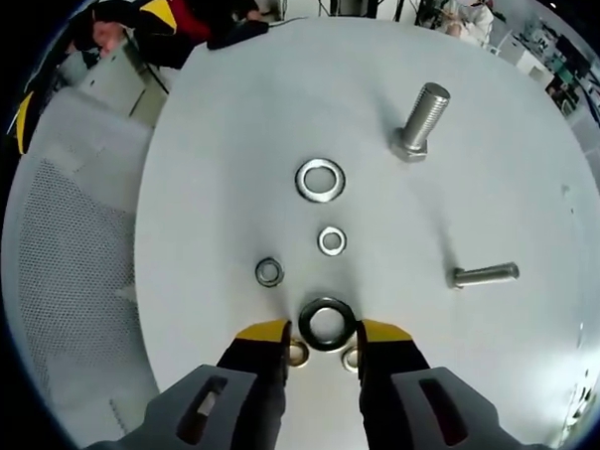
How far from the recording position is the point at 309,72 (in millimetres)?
191

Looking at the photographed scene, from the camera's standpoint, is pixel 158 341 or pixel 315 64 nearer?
pixel 158 341

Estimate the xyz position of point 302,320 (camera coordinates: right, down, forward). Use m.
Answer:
(0.001, 0.059, 0.121)

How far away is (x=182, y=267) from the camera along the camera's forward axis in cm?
13.9

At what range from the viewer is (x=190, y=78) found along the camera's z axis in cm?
21.7

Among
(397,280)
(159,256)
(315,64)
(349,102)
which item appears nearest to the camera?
(397,280)

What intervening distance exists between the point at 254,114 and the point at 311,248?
134 mm

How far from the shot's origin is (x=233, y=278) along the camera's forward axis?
13.3 cm

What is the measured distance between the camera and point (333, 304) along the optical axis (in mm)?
122

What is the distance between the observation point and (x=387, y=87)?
176mm

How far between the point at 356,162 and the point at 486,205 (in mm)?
125

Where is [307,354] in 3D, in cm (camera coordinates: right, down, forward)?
(0.4, 8.1, 11.4)

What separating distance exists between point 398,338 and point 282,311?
2.86 inches

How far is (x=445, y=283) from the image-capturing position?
118mm

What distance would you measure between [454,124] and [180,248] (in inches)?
11.02

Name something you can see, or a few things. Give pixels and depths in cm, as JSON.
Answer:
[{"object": "large bolt", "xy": [422, 119], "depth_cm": 10.8}, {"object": "dark large washer", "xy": [306, 324], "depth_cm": 12.0}, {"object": "silver large washer", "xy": [304, 181], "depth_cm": 14.9}]

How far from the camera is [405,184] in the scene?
0.464 feet
